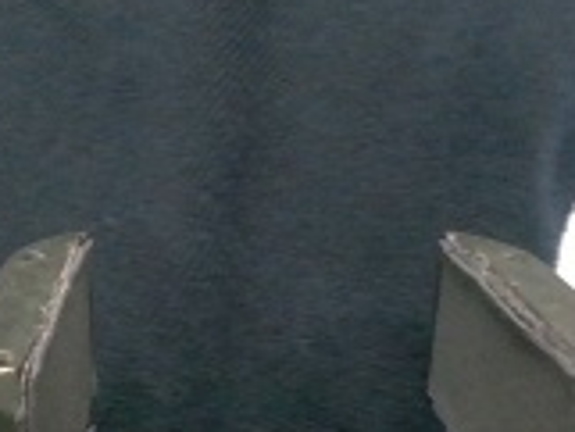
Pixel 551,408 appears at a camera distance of 8 centimeters.
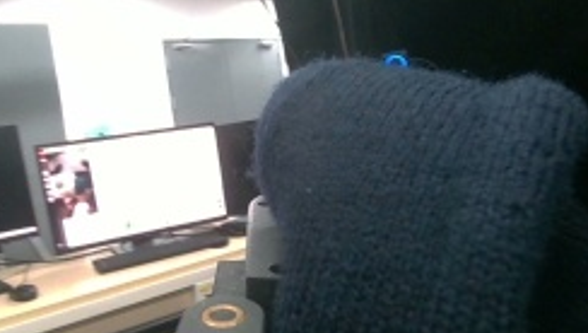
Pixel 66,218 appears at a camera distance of 165 centimeters.
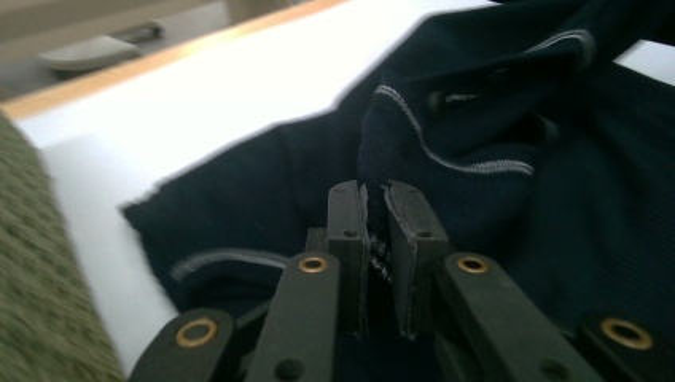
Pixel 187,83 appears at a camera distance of 39 centimeters.
